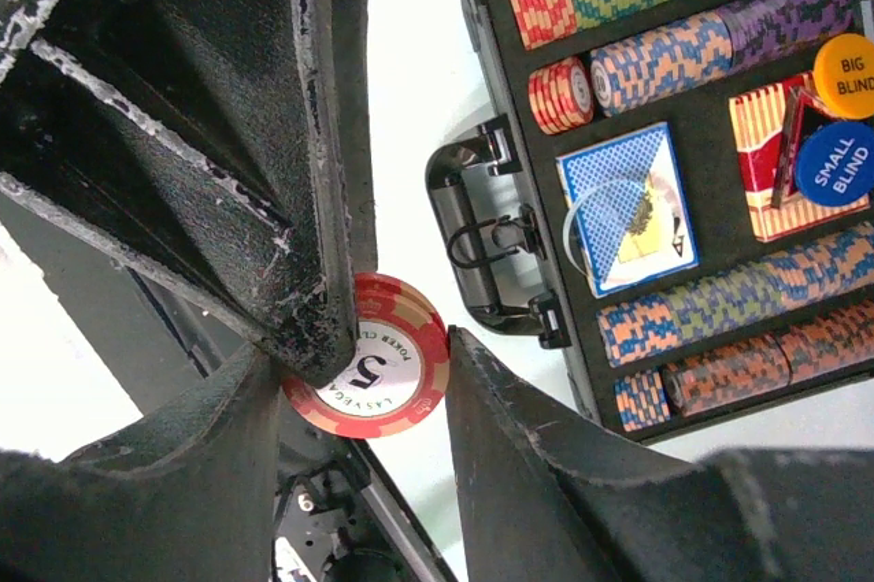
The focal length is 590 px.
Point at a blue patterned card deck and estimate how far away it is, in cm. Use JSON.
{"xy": [618, 175], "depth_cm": 34.7}
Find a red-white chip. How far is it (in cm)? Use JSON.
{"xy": [385, 392], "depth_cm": 9.5}
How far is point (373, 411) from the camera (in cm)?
8.8
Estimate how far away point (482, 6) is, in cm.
33.2
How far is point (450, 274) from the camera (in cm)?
42.5
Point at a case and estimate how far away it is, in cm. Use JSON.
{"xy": [506, 145], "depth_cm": 35.3}
